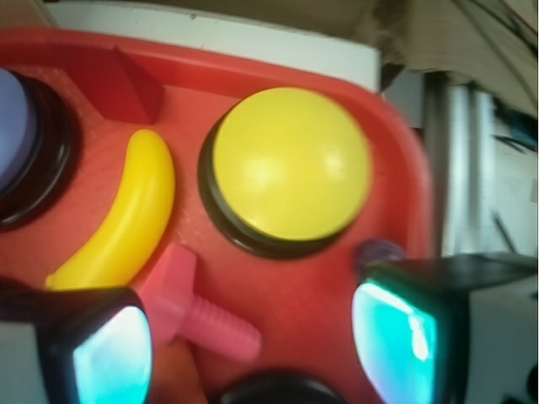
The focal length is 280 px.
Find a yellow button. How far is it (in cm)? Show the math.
Pixel: (290, 164)
Endpoints: (212, 164), (371, 164)
Span in the image = 371 - 212 = 159 px
True span ~ 7.2 cm
Distance = focal length * true span / span in the image = 280 * 7.2 / 159 = 12.7 cm
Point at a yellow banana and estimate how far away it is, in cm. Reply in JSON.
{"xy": [127, 223], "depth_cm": 12.0}
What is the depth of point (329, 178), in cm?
11.7
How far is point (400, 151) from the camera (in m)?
0.152
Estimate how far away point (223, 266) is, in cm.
14.1
